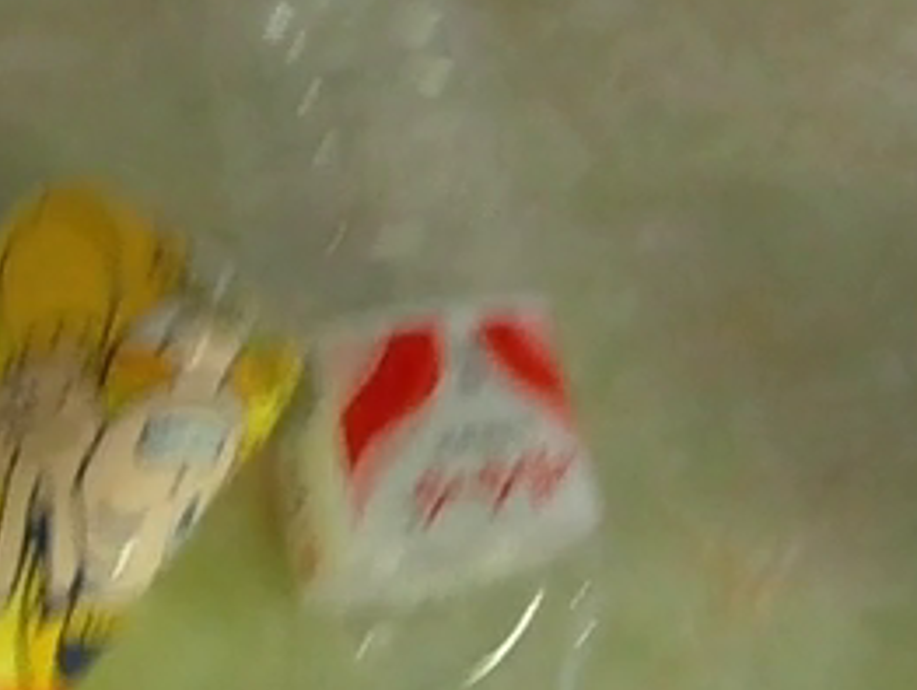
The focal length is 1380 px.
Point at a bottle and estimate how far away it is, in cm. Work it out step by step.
Pixel: (439, 495)
Edge pixels: (282, 457), (563, 384)
Apparent size = √((563 − 282)² + (457 − 384)²) = 290 px
Physical size ≈ 6.1 cm
Depth = focal length × physical size / apparent size = 1380 × 6.1 / 290 = 29.0 cm
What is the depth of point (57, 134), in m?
0.34
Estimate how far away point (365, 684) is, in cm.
30.9
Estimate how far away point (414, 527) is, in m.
0.27
